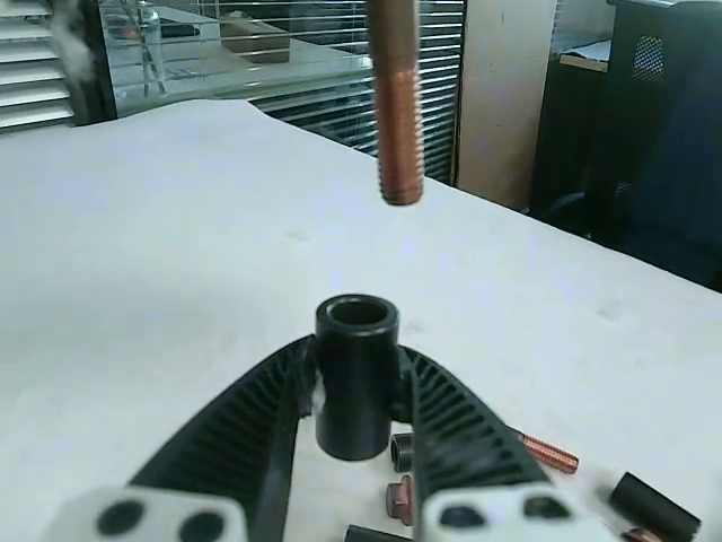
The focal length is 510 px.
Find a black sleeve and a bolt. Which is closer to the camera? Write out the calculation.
Black sleeve: pixel (358, 374), depth: about 12.1 cm
Bolt: pixel (547, 455), depth: about 25.0 cm
Comparison: 12.1 < 25.0
Closer to the camera: black sleeve
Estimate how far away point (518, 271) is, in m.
0.40
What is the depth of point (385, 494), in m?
0.23
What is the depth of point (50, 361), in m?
0.28
